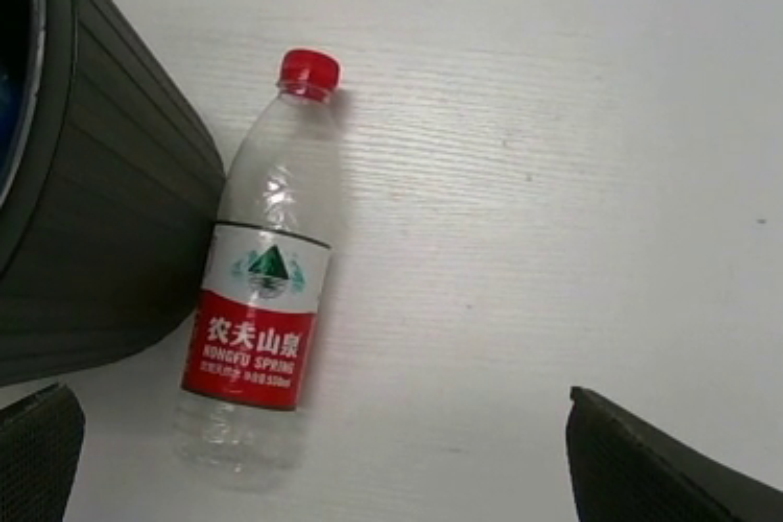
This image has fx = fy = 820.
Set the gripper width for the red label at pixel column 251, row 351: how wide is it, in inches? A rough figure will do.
2 in
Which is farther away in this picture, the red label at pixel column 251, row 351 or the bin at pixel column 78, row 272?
the red label
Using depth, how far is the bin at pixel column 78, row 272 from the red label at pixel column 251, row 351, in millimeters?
~135 mm
